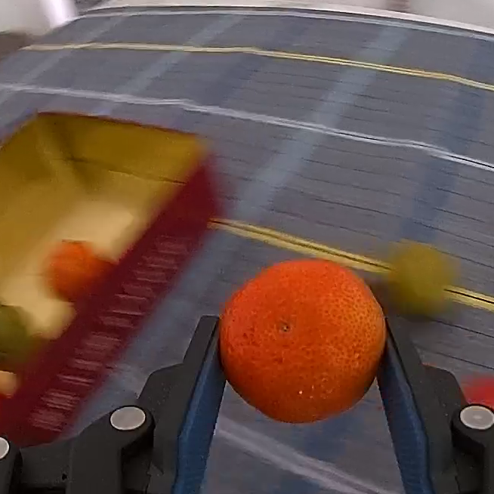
I'm wondering whether the orange located at (301, 333) is less wide than 2 cm.
No
Which one is less deep in the scene, the orange located at (301, 333) or the green fruit located at (418, 269)?
The orange.
